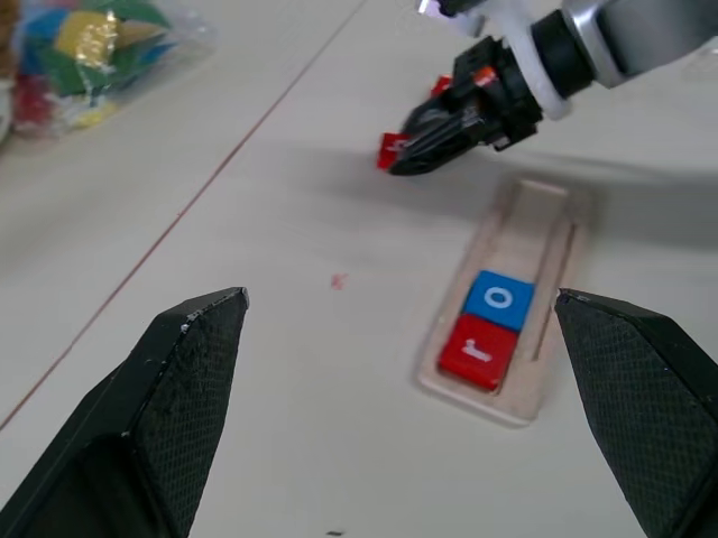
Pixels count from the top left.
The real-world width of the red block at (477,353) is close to 3.0cm.
